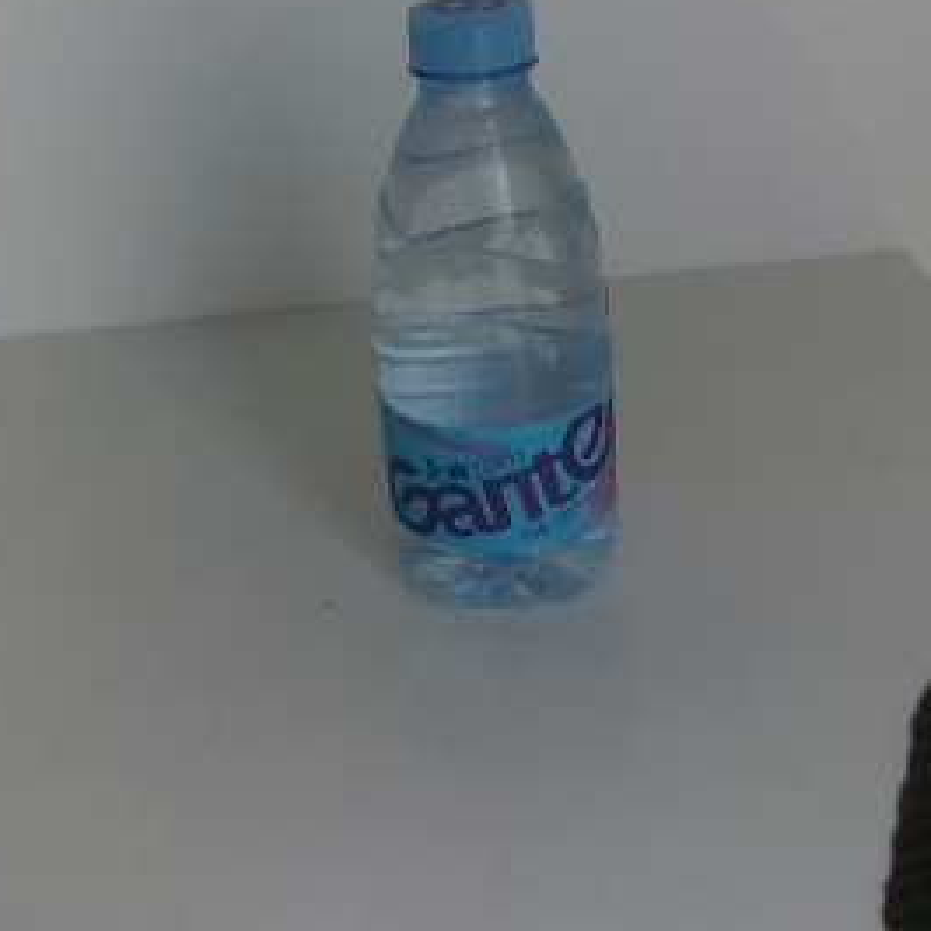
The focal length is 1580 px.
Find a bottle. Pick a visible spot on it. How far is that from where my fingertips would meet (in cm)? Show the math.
Where the fingertips would meet: pixel (431, 776), depth ≈ 11.9 cm
Bottle: pixel (495, 344), depth ≈ 40.6 cm
Forward = object depth − fingertip depth = 40.6 − 11.9 = 28.7 cm
Right of the fingertips ≈ 3.2 cm
Down from the fingertips ≈ -3.4 cm
Straight-line distance = √(forward² + right² + down²) = √(28.7² + 3.2² + (-3.4)²) = 29.1 cm
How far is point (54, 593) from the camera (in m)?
0.47
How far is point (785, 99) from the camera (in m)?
0.61
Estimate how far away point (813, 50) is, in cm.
60.1
